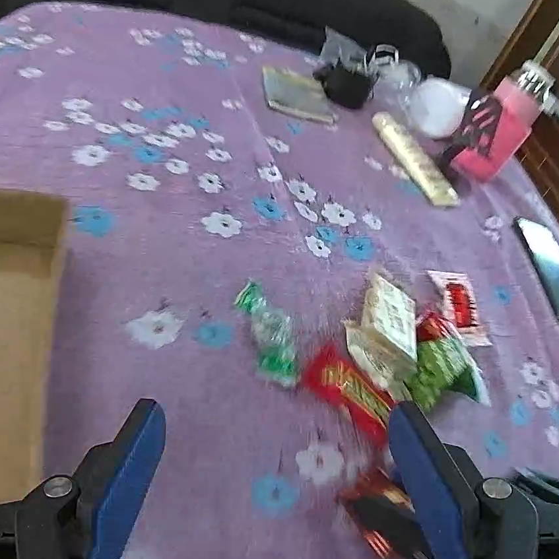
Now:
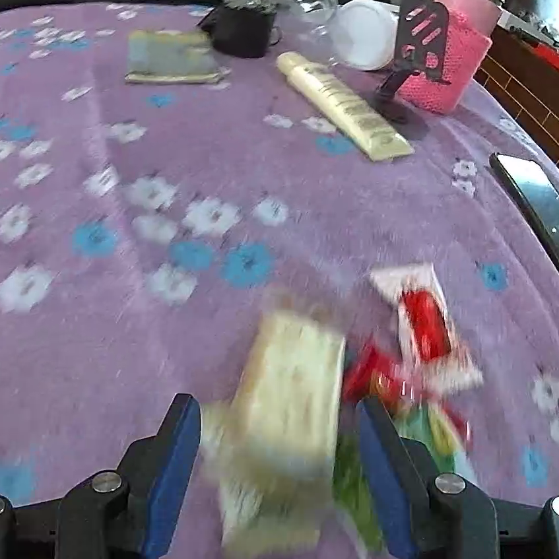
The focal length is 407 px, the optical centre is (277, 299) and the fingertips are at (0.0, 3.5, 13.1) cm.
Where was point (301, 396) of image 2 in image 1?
[397, 318]
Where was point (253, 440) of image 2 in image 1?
[378, 327]
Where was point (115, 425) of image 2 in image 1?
[287, 315]
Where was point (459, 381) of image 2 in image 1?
[477, 344]
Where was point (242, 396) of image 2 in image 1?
[369, 307]
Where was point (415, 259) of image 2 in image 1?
[455, 271]
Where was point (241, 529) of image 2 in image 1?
[367, 369]
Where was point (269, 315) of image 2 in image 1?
[374, 277]
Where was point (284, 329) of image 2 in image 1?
[384, 286]
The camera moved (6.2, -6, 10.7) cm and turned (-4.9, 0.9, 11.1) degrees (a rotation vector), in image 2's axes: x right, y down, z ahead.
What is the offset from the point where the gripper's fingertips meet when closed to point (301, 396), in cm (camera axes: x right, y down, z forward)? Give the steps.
In image 1: (397, 318)
Lens distortion: small
Corrected for the turn = (397, 318) rotated by (4.9, -0.9, -11.1) degrees = (388, 261)
Parallax in y = 261 - 396 = -135 px
Pixels from centre = 261 - 299 = -38 px
Depth = (focal length · move down - pixels from centre · move ahead) / parallax = (407 · (-6) - (-38) · 10.7) / (-135) = (-2442 - (-406.6)) / (-135) = -2035.4 / (-135) = 15.1 cm
Right of the camera = (x - centre x) · depth / focal length = (301 - 277) · 15.1 / 407 = 0.9 cm
Down from the camera = (y - centre y) · depth / focal length = (396 - 299) · 15.1 / 407 = 3.6 cm
Offset = (right, down, depth) - fingertips = (0.9, 3.6, 15.1) - (0.0, 3.5, 13.1) = (0.9, 0.1, 2.0) cm
Between the fingers? no
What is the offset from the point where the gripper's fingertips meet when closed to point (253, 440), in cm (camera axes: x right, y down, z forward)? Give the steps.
In image 1: (378, 327)
Lens distortion: small
Corrected for the turn = (378, 327) rotated by (4.9, -0.9, -11.1) degrees = (371, 273)
Parallax in y = 273 - 440 = -167 px
Pixels from centre = 273 - 299 = -26 px
Depth = (focal length · move down - pixels from centre · move ahead) / parallax = (407 · (-6) - (-26) · 10.7) / (-167) = (-2442 - (-278.2)) / (-167) = -2163.8 / (-167) = 13.0 cm
Right of the camera ≈ -0.8 cm
Down from the camera ≈ 4.7 cm
Offset = (right, down, depth) - fingertips = (-0.8, 4.7, 13.0) - (0.0, 3.5, 13.1) = (-0.8, 1.2, -0.1) cm
Between the fingers? maybe
